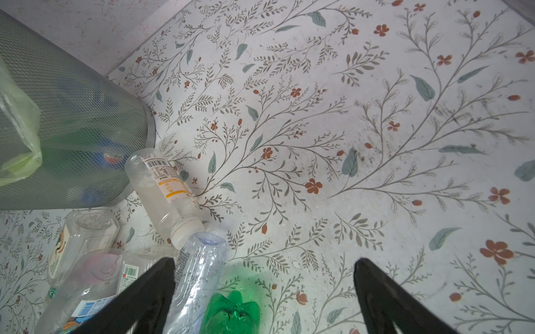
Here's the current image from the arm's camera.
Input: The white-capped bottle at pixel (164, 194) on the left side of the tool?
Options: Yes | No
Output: Yes
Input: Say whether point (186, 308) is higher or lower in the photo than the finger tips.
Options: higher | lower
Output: lower
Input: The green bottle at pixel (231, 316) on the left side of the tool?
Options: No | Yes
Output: Yes
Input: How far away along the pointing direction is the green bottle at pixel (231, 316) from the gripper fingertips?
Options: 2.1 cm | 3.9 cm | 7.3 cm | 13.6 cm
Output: 3.9 cm
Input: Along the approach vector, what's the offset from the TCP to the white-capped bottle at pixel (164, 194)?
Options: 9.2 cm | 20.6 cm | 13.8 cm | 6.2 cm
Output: 13.8 cm
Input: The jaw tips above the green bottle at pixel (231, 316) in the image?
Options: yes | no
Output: yes
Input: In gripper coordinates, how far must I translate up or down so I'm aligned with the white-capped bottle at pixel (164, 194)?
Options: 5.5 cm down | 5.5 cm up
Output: 5.5 cm down
